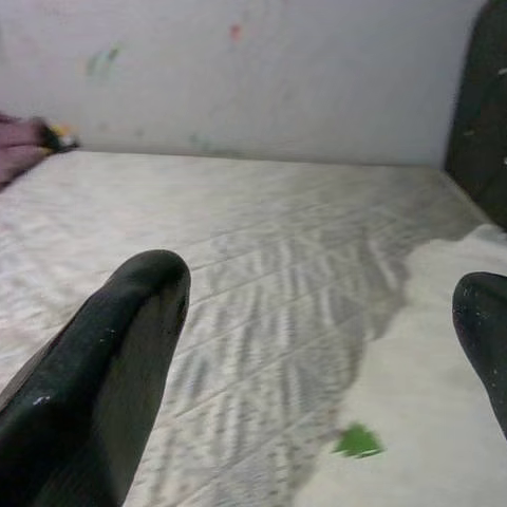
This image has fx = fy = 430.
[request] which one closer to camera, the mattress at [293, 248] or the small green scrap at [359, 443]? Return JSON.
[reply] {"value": "small green scrap"}
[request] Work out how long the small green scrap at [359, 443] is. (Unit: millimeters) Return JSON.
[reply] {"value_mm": 42}
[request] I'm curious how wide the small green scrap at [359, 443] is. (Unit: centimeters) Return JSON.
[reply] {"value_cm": 2.8}
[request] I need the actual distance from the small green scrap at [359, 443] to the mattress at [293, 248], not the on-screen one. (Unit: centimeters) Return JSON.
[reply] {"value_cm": 58.5}
